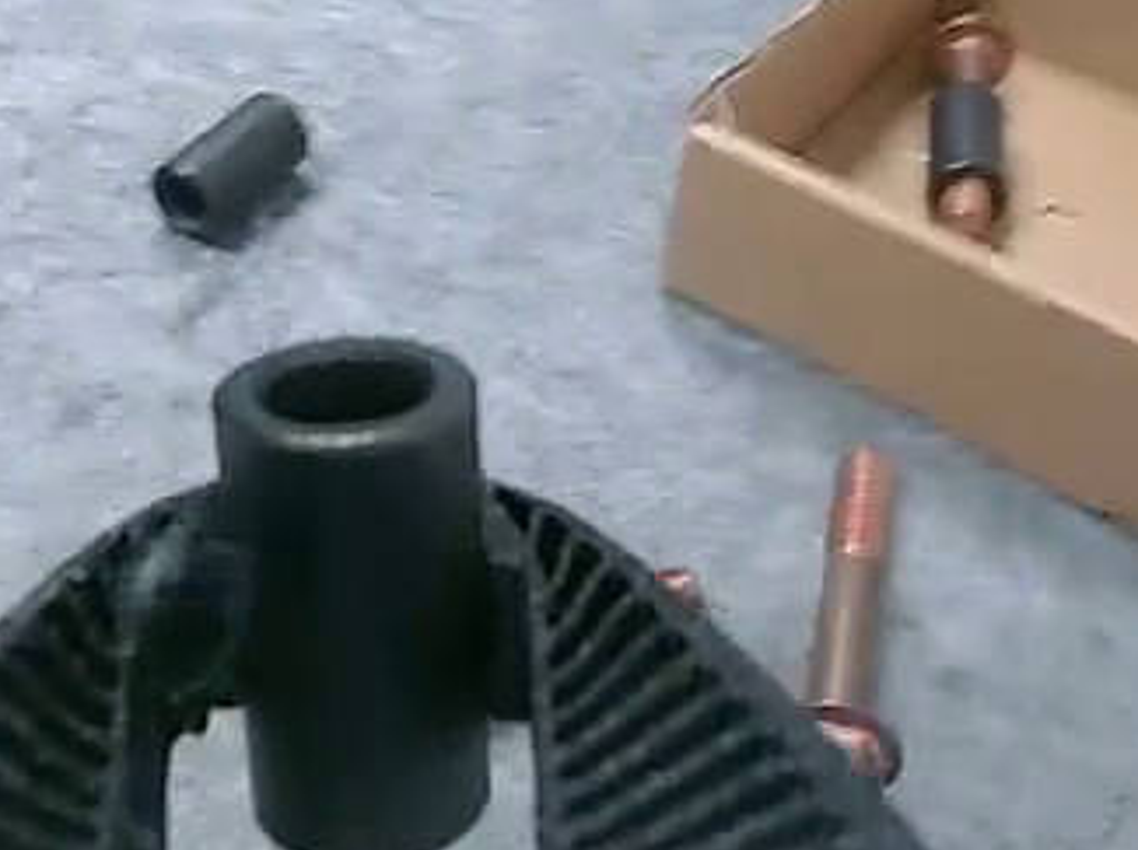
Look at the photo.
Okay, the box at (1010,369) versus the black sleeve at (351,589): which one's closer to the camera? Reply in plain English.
Of the black sleeve at (351,589) and the box at (1010,369), the one nearer the lens is the black sleeve.

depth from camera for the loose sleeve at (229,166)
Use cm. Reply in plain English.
Along the camera's viewing axis, the loose sleeve at (229,166) is 31.4 cm out.

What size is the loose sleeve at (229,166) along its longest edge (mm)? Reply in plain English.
At its longest, the loose sleeve at (229,166) measures roughly 37 mm.

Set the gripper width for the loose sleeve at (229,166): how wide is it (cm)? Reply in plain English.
From the image, the width of the loose sleeve at (229,166) is estimated at 2.2 cm.

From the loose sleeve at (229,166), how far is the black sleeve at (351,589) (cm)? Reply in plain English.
The loose sleeve at (229,166) and the black sleeve at (351,589) are 20.4 cm apart.

